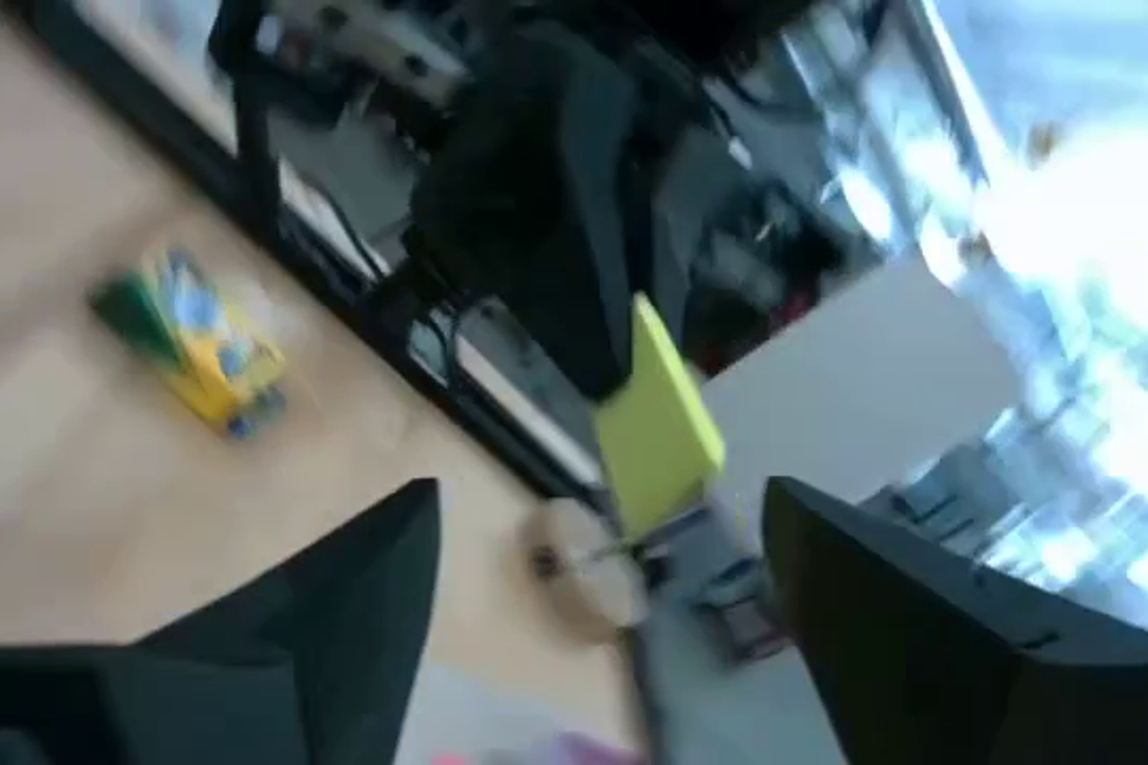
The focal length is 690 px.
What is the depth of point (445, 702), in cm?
41.7
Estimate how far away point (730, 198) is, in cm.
18.0
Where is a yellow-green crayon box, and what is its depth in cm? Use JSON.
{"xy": [160, 307], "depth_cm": 38.4}
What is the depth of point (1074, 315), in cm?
374.8
